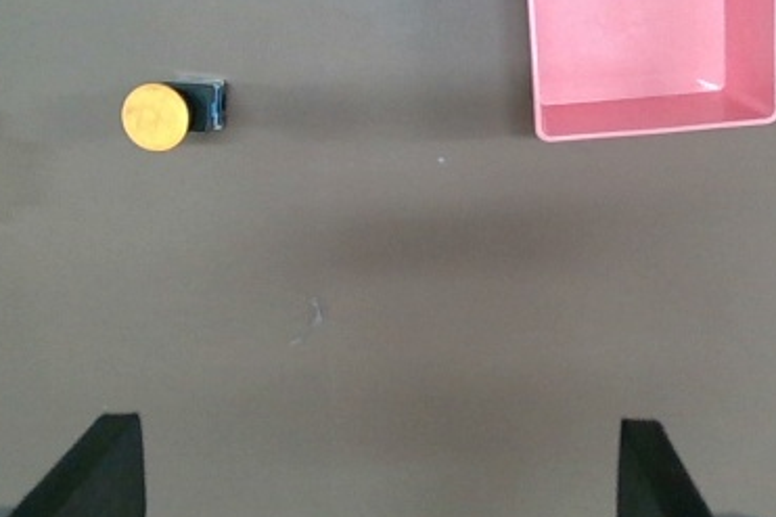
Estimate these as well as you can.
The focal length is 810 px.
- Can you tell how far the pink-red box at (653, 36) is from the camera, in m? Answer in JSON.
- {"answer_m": 0.531}
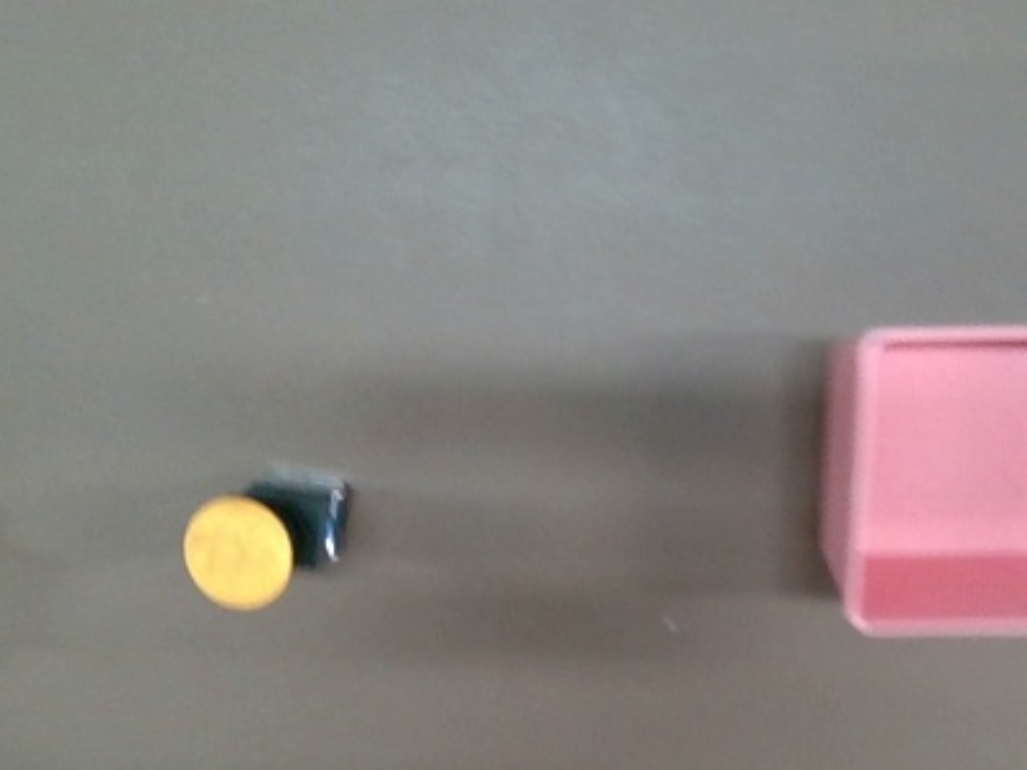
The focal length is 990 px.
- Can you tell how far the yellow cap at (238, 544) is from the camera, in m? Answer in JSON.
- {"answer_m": 0.343}
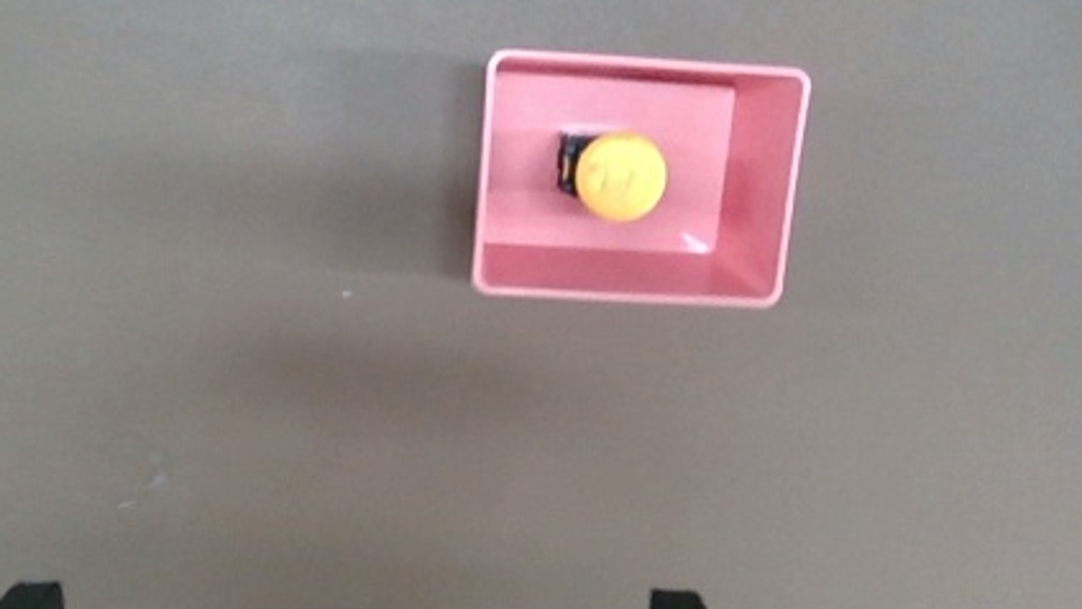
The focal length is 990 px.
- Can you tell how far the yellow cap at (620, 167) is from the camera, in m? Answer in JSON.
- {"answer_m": 0.425}
